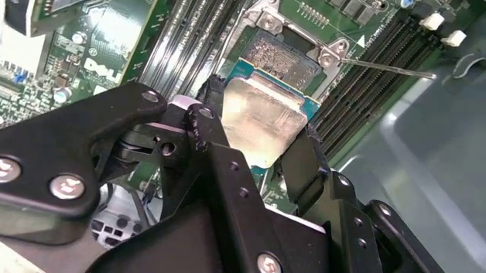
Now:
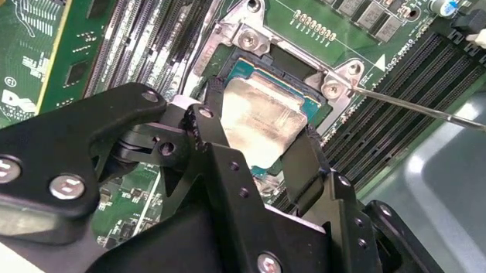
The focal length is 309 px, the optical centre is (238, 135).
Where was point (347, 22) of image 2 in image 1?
[336, 11]
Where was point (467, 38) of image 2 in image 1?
[419, 23]
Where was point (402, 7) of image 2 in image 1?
[375, 1]
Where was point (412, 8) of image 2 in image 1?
[382, 2]
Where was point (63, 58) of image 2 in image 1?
[145, 31]
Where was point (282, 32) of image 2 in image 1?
[291, 17]
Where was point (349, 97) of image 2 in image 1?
[338, 66]
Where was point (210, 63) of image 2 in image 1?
[239, 40]
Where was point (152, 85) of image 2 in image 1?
[196, 55]
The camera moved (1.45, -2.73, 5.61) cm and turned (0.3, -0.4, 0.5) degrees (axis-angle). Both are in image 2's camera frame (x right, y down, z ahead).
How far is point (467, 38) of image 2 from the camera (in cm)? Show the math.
In image 1: (419, 23)
Lens distortion: small
With the camera's turn undone = (419, 23) rotated by (-0.3, 0.4, -0.5) degrees = (421, 23)
Shift in x = 421 − 467 = -46 px
Pixels from centre = 421 − 238 = 183 px
Depth = (focal length × move right − pixels from centre × move ahead) / shift = (309 × 1.45 − 183 × 5.61) / (-46) = (448.05 − 1026.63) / (-46) = -578.58 / (-46) = 12.6 cm
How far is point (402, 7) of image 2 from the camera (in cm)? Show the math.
In image 1: (375, 1)
Lens distortion: small
With the camera's turn undone = (375, 1) rotated by (-0.3, 0.4, -0.5) degrees = (376, 1)
Shift in x = 376 − 402 = -26 px
Pixels from centre = 376 − 238 = 138 px
Depth = (focal length × move right − pixels from centre × move ahead) / shift = (309 × 1.45 − 138 × 5.61) / (-26) = (448.05 − 774.18) / (-26) = -326.13 / (-26) = 12.5 cm
